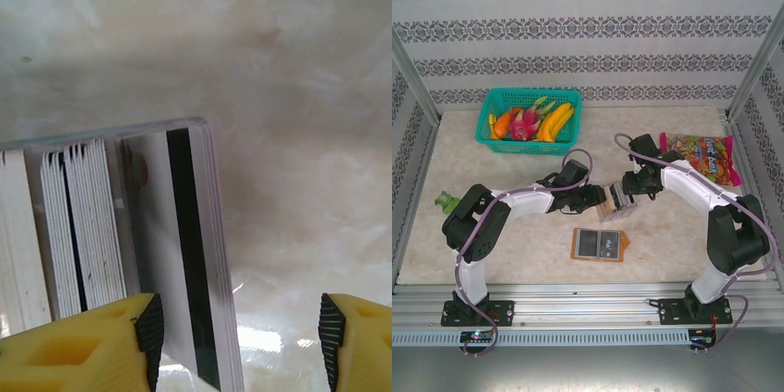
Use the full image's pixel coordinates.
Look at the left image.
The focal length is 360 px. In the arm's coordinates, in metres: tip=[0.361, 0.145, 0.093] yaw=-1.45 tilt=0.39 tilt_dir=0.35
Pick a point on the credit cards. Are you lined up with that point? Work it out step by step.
Credit cards: at (83, 217)
Going straight down, the gripper lands at: (256, 234)
Gap right in the picture: about -0.049 m
Gap up in the picture: about 0.022 m
Picture right, in the arm's axes = (cos(yaw), sin(yaw)) = (cos(-1.45), sin(-1.45)) = (0.121, -0.993)
Picture up, in the arm's axes = (-sin(yaw), cos(yaw)) = (0.993, 0.121)
Move = gap right * picture right + gap up * picture up = -0.049 * (0.121, -0.993) + 0.022 * (0.993, 0.121) = (0.016, 0.051) m
New position = tip + move = (0.361, 0.145) + (0.016, 0.051) = (0.377, 0.196) m
Length of the move = sqrt(0.016^2 + 0.051^2) = 0.053 m
Lined up (within 0.02 m)? 0.053 >= 0.02, so no
